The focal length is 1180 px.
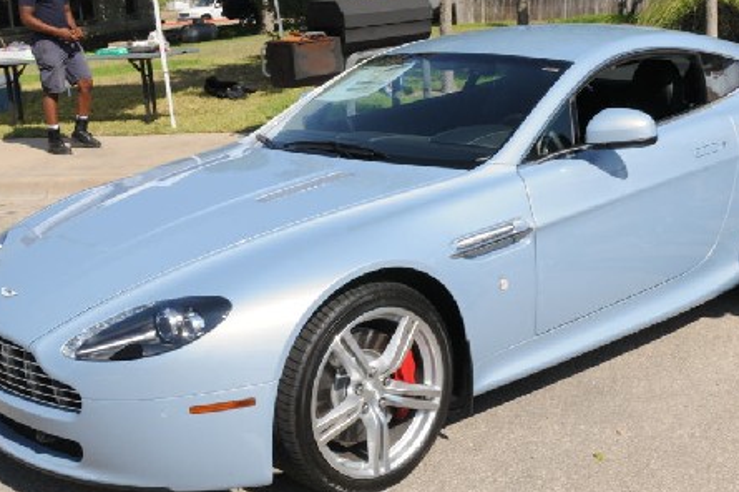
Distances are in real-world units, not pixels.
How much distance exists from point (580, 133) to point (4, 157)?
8.64m

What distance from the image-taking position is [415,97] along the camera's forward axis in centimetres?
531

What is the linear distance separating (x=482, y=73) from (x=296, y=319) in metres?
1.89

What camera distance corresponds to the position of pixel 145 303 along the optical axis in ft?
12.4

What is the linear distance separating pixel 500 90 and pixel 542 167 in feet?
1.76

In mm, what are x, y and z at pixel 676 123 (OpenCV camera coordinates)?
(1348, -535, 5180)

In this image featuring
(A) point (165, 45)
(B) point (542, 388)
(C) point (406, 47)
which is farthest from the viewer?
(A) point (165, 45)

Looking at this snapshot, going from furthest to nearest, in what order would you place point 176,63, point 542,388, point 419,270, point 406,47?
point 176,63 → point 406,47 → point 542,388 → point 419,270

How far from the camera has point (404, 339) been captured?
406 cm

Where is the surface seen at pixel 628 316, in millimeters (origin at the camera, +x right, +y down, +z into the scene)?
(1081, 294, 4911)

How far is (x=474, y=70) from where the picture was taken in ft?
17.1

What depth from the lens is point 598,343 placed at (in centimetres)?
479

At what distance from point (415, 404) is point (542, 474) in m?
0.52

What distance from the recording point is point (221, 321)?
3676 mm

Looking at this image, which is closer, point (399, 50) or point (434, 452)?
point (434, 452)

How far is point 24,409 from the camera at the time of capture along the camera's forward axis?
388 centimetres

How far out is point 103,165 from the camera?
11.2 meters

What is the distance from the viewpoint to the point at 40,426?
3.83m

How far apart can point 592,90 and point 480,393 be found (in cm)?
151

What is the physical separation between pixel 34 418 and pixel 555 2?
28.8 meters

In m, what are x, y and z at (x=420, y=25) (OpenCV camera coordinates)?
(0.66, -2.82, 15.22)

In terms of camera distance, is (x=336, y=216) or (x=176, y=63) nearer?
(x=336, y=216)
